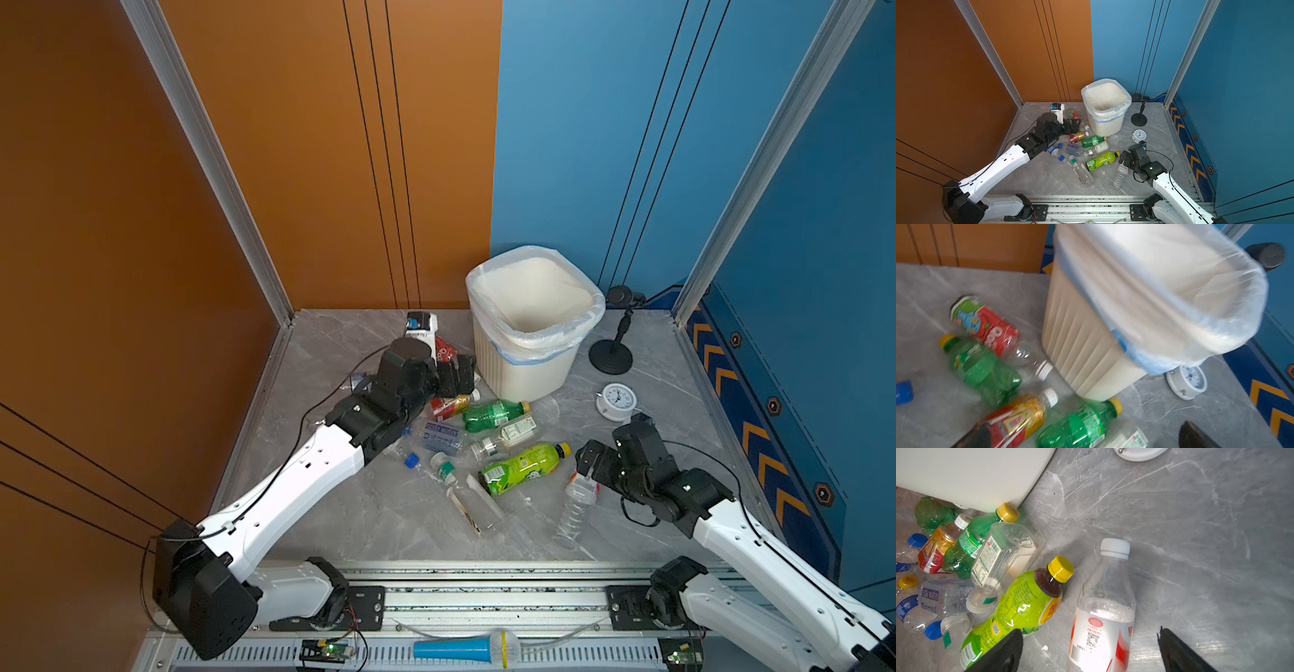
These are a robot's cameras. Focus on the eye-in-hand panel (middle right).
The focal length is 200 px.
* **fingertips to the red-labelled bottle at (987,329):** 31 cm
